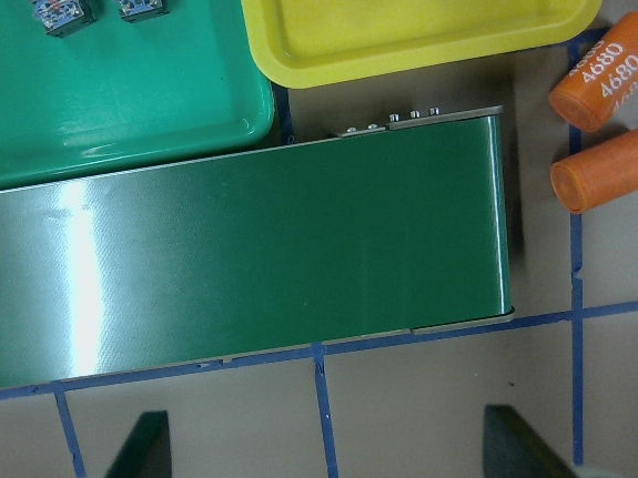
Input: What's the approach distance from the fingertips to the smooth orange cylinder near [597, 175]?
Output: 25.2 cm
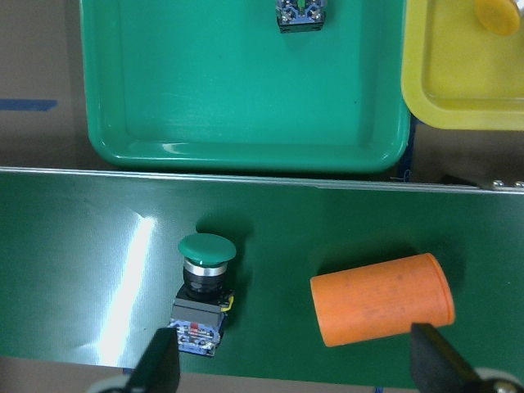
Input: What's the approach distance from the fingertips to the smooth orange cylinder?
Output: 6.9 cm
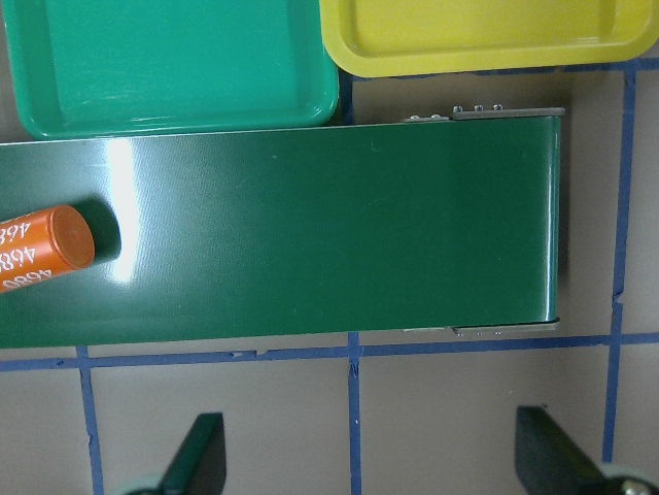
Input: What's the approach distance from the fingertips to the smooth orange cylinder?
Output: 16.1 cm
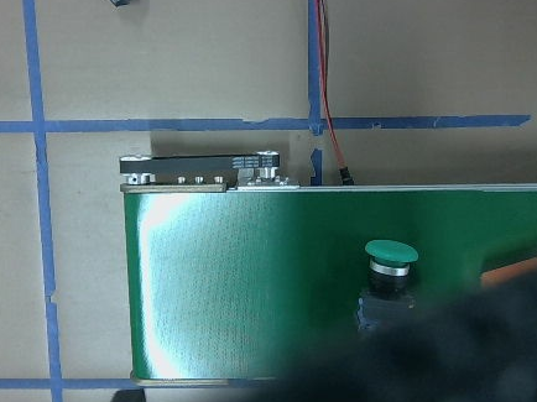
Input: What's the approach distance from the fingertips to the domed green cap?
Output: 26.1 cm
